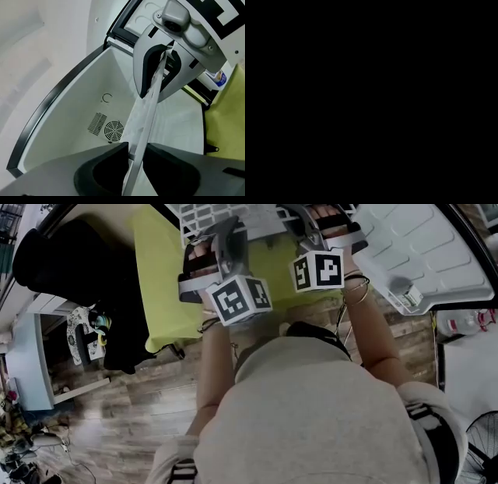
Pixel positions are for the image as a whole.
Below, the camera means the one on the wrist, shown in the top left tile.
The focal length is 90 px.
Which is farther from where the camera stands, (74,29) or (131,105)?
(74,29)

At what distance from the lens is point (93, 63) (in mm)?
230

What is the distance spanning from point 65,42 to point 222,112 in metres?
2.70

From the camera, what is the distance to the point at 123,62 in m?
0.30

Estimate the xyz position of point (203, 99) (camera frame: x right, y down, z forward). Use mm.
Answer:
(325, 6, 290)

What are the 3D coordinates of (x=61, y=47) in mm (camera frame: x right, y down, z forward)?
(-1548, -1229, 1985)

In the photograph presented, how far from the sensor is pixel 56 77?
2.69 m

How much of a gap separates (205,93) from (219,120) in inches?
4.71

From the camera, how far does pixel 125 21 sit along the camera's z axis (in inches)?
8.91

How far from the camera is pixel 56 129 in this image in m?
0.19

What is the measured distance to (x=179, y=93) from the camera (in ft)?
1.02

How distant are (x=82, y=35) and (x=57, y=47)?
96.5 cm

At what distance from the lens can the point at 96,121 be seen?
0.37 metres

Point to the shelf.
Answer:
(145, 119)

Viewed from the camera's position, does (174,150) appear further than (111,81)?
No

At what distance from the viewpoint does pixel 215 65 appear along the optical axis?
0.07 meters

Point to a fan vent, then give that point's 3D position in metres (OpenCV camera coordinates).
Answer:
(113, 130), at (-0.039, 0.129, 0.368)

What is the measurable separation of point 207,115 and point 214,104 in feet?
0.18

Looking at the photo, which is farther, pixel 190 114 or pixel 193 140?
pixel 190 114
